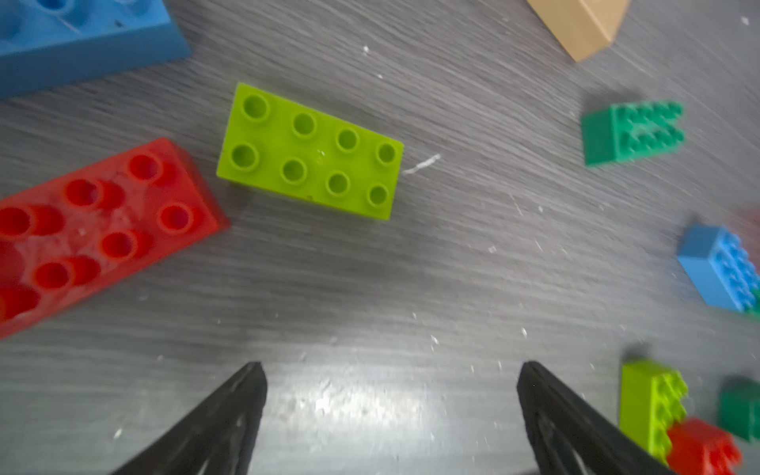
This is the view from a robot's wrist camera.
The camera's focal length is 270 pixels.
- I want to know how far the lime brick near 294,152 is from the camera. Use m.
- 0.096 m
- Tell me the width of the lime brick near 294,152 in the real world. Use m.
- 0.031 m
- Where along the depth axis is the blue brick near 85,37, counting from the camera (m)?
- 0.077 m
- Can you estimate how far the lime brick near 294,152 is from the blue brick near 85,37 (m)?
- 0.063 m
